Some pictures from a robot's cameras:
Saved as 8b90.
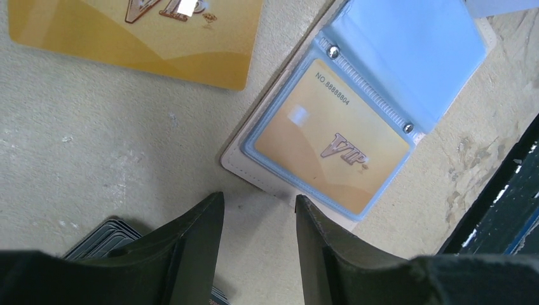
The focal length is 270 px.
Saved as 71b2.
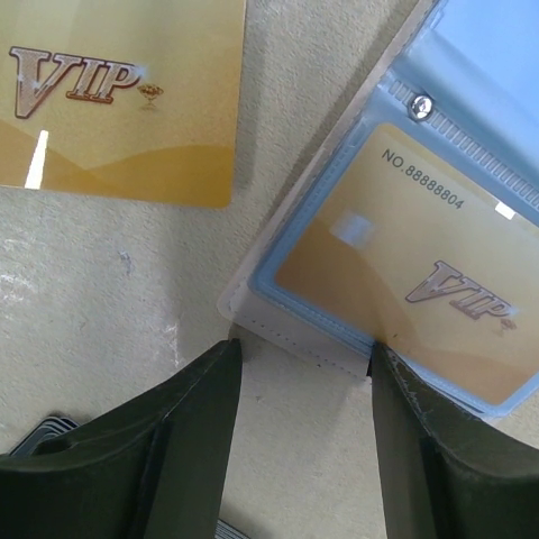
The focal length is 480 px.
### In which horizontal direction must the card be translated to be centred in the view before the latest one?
right

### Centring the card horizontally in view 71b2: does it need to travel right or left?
left

